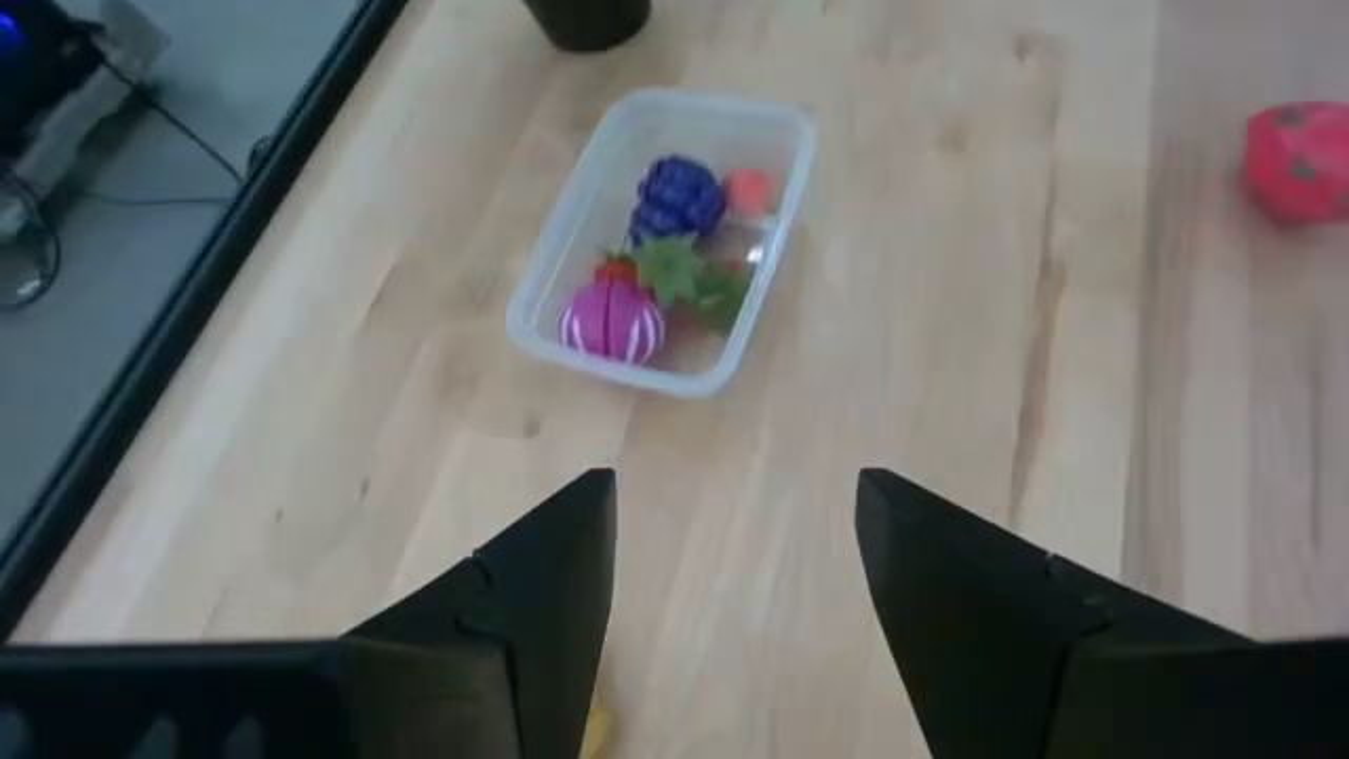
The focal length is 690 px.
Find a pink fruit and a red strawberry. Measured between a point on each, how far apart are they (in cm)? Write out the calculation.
Pink fruit: at (612, 325), depth ≈ 33.2 cm
Red strawberry: at (1295, 169), depth ≈ 31.4 cm
Gap in the image plane ≈ 32.7 cm
Depth gap = 33.2 - 31.4 = 1.8 cm
Total distance = √(gap in the image plane² + depth gap²) = √(32.7² + 1.8²) = 32.7 cm
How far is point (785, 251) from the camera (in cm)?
38.8
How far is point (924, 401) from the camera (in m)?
0.337
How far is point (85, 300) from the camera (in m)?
1.730
